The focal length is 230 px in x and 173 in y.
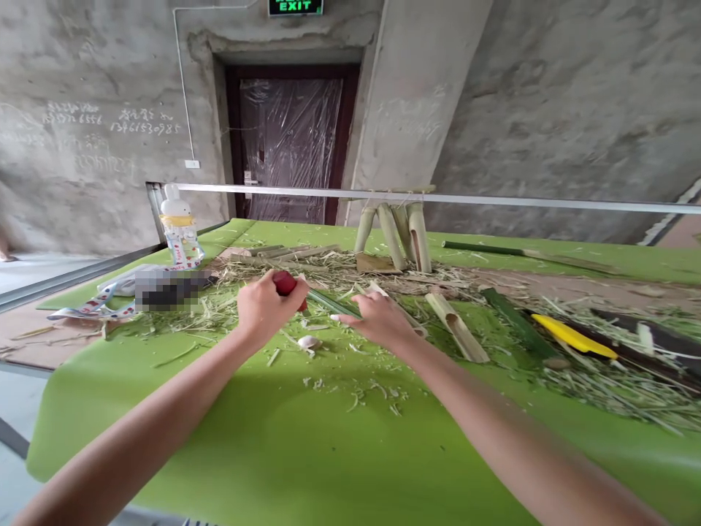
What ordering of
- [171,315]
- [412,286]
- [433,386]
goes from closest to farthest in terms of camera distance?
[433,386] < [171,315] < [412,286]

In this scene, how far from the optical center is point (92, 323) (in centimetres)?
29.3

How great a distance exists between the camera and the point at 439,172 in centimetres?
234.7

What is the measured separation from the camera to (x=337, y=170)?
1907 millimetres

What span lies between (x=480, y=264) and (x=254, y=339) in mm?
851

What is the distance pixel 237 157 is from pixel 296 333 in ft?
7.13

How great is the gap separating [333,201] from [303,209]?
299mm

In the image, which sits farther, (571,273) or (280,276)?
(571,273)

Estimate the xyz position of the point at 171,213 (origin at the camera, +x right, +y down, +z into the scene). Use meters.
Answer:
(-0.436, -0.164, 0.487)

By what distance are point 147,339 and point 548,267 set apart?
3.869ft

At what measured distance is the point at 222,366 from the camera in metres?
0.22

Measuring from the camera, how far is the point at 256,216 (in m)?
2.12

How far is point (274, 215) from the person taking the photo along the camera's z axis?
2137 millimetres

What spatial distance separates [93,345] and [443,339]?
52.5cm

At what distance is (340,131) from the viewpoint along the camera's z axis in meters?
1.78

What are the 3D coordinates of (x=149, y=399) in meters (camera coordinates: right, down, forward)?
(-0.187, 0.173, 0.183)

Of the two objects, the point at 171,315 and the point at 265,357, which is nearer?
the point at 265,357

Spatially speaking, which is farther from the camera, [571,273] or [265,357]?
[571,273]

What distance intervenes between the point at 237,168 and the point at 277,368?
2.21m

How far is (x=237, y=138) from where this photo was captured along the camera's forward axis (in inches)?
68.09

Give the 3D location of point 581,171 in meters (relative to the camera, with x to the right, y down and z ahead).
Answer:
(1.808, -0.985, 2.369)

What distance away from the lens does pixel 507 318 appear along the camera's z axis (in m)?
0.51

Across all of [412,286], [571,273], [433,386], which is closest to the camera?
[433,386]
